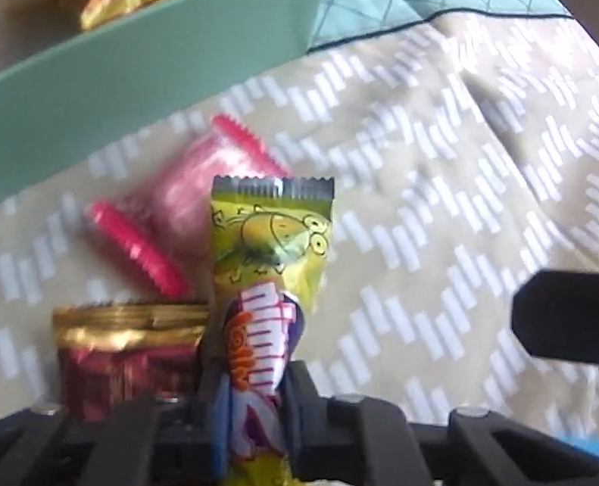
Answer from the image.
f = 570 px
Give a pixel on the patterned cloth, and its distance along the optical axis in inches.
column 475, row 147, 9.3 inches

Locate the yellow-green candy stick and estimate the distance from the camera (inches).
column 270, row 253, 6.1 inches

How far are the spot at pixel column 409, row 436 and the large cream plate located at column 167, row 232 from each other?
Can't see any large cream plate.

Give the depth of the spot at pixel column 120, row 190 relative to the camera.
7.7 inches.

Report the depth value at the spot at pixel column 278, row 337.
5.7 inches.

